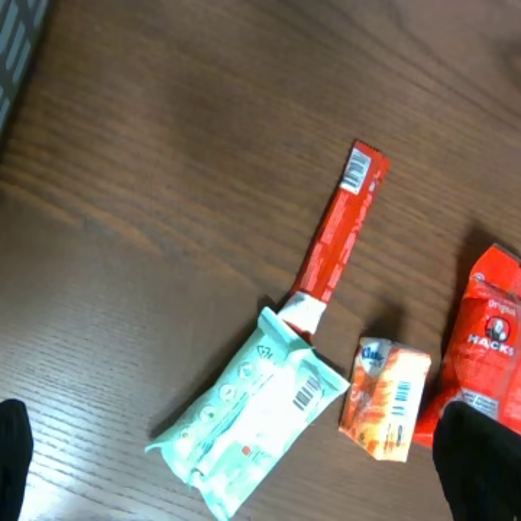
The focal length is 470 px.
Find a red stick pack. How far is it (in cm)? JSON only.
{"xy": [368, 165], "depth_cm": 35.4}
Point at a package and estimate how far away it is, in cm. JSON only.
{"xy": [510, 337], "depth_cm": 33.2}
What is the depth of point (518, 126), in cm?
38.1
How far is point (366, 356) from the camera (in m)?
0.341
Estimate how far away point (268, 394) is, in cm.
32.2
